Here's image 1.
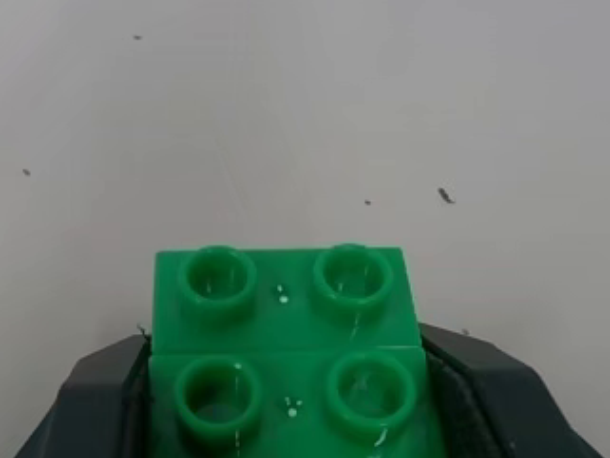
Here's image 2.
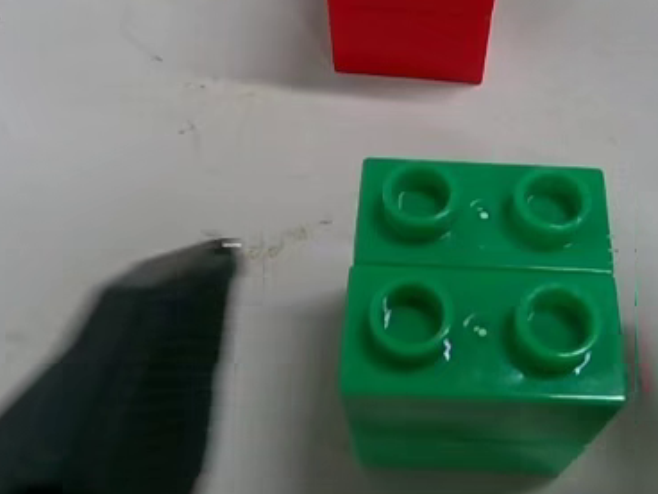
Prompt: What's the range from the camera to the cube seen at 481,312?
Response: 0.081 m

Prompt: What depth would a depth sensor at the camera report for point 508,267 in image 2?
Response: 0.084 m

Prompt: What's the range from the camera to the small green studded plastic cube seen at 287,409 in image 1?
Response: 0.082 m

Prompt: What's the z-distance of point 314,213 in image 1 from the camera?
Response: 0.152 m

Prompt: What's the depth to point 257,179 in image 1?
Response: 0.156 m

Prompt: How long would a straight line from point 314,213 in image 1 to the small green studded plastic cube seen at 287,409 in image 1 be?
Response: 0.074 m

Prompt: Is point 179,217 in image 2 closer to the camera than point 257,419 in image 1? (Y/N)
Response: N

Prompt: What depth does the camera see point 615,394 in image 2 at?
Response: 0.074 m

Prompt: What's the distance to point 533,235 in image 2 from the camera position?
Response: 0.085 m

